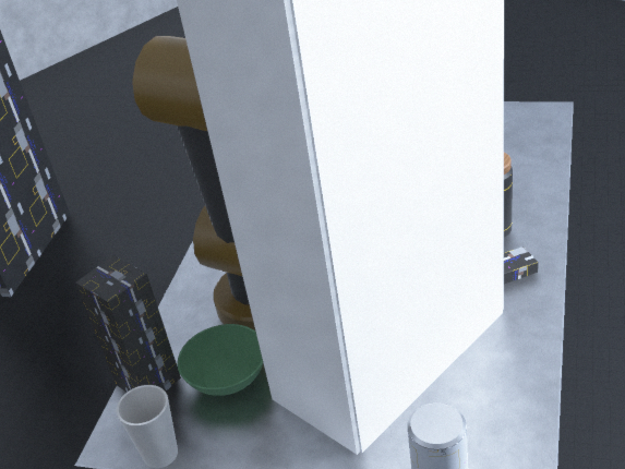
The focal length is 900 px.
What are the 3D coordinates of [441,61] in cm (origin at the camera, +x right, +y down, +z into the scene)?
(13.7, -18.4, 96.0)

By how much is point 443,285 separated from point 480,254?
0.266 ft

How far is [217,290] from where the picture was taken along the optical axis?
1370mm

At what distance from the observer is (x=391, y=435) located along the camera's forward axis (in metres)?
1.154

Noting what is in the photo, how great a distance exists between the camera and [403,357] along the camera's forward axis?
1.129 metres

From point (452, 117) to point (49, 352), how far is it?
157.1 cm

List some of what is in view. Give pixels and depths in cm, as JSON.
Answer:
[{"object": "bowl", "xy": [220, 359], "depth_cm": 129.5}, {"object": "box", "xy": [129, 325], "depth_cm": 116.5}, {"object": "can", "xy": [439, 456], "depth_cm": 99.1}, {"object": "cup", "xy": [154, 432], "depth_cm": 110.9}]

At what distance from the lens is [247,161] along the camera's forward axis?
94.1 cm

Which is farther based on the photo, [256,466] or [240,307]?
[240,307]

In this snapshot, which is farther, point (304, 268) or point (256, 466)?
point (256, 466)

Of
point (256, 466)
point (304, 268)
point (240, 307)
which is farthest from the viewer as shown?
point (240, 307)

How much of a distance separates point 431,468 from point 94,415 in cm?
126.8

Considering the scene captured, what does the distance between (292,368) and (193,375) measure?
0.645 feet

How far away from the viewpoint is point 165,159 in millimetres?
2931

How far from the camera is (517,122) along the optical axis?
1688 mm

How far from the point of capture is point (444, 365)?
4.016 ft

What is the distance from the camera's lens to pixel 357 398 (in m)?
1.081

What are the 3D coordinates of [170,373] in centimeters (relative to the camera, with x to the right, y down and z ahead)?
(-20.1, 19.7, 126.1)
